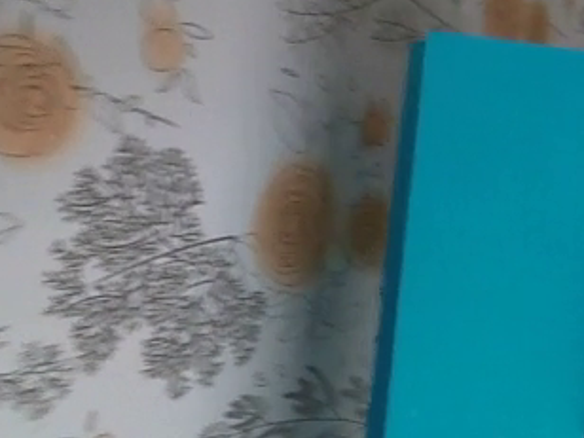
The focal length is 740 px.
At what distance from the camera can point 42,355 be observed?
0.169 m

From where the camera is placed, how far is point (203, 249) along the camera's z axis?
20.7cm

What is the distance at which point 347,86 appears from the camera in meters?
0.253

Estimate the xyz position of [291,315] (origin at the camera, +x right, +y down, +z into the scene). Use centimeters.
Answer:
(-0.1, 3.1, 24.3)

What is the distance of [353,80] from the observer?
0.255m

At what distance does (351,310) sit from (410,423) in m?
0.069

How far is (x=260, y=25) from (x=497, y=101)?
0.232 feet

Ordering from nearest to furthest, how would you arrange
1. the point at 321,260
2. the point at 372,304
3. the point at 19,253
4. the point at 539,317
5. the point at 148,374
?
the point at 19,253, the point at 148,374, the point at 539,317, the point at 321,260, the point at 372,304

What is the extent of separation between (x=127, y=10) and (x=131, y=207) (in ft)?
0.161

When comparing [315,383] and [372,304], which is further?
[372,304]

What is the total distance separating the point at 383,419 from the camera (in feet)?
0.671

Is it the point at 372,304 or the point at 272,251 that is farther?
the point at 372,304

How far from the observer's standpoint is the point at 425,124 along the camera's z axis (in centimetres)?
20.3

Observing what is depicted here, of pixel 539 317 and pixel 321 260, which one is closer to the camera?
pixel 539 317

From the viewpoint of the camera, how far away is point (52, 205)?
0.166 meters

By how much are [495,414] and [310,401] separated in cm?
6.6

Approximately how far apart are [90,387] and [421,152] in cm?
10.6

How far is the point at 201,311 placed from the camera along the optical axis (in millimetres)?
209

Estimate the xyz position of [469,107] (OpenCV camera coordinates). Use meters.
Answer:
(0.048, -0.031, 0.207)

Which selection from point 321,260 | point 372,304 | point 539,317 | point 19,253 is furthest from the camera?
point 372,304

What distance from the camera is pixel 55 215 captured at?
167mm

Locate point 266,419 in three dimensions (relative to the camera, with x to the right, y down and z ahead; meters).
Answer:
(-0.009, 0.064, 0.240)

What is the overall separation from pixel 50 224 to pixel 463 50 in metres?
0.119
